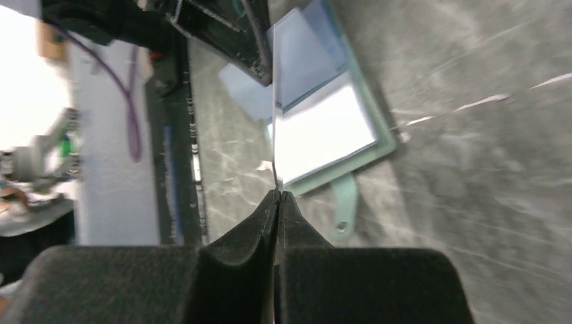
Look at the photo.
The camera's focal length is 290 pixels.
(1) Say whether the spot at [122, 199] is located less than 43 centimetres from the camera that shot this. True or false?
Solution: False.
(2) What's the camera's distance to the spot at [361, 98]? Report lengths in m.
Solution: 0.219 metres.
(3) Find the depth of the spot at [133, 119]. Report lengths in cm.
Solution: 50.4 centimetres.
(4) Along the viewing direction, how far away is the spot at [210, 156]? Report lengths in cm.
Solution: 36.0 centimetres.
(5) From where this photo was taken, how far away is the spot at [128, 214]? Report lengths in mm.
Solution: 517 millimetres.
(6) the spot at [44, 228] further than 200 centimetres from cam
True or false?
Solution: False.
